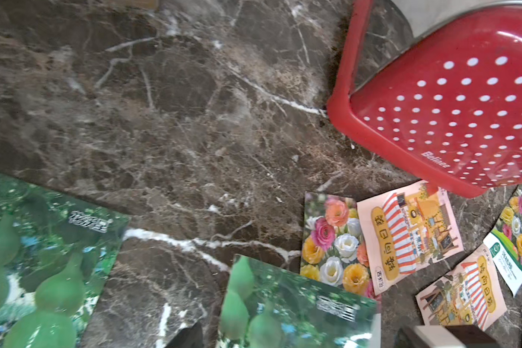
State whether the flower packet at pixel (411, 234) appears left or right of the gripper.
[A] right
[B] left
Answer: [A]
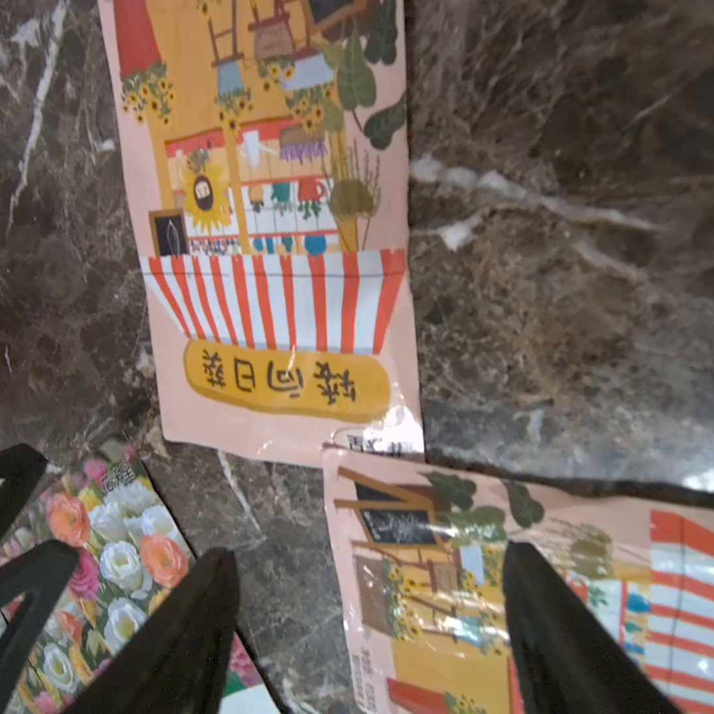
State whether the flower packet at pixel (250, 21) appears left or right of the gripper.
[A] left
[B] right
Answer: [A]
